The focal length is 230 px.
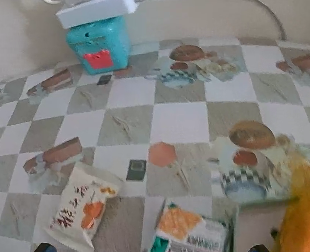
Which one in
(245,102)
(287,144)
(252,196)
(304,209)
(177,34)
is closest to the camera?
(304,209)

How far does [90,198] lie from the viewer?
20.6 cm

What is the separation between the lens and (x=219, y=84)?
0.962 ft

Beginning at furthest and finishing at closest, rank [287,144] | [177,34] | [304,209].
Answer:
[177,34]
[287,144]
[304,209]

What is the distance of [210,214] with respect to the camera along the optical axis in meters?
0.19

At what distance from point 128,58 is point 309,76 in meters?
0.28

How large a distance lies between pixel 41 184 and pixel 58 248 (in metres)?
0.09

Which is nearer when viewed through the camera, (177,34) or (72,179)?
(72,179)

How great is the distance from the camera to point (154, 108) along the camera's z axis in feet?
0.94

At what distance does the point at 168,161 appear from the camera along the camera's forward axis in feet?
0.77

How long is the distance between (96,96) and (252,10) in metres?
0.28

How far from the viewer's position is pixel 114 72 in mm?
351

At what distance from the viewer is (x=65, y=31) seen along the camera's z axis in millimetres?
361

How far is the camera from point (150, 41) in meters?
0.38

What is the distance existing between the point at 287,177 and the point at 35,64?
0.47 meters

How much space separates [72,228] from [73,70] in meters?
0.28

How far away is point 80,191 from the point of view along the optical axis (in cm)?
21.5

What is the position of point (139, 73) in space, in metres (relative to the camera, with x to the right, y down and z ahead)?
(-0.022, -0.079, 0.334)

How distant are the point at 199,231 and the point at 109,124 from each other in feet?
0.57

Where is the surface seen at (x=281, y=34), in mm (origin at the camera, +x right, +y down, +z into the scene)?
(219, -175, 338)

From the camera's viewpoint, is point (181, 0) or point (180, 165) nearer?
point (180, 165)

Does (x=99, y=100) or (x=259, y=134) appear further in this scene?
(x=99, y=100)

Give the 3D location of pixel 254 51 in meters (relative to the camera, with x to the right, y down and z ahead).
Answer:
(0.152, -0.124, 0.323)
